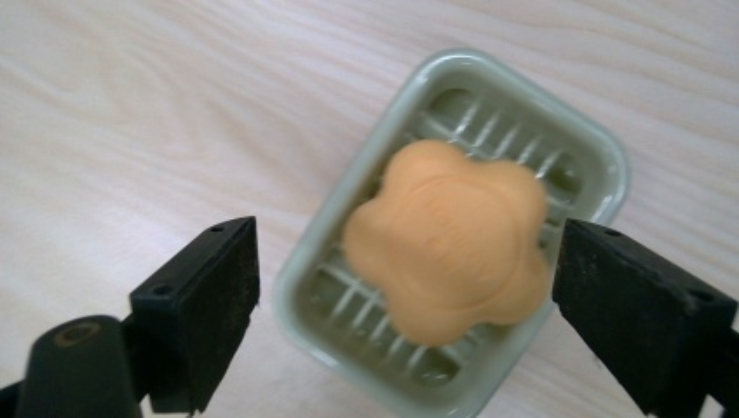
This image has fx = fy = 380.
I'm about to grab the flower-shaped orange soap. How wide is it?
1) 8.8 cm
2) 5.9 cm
2
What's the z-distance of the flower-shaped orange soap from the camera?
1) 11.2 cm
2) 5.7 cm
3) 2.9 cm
1
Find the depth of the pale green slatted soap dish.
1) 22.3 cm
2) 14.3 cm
2
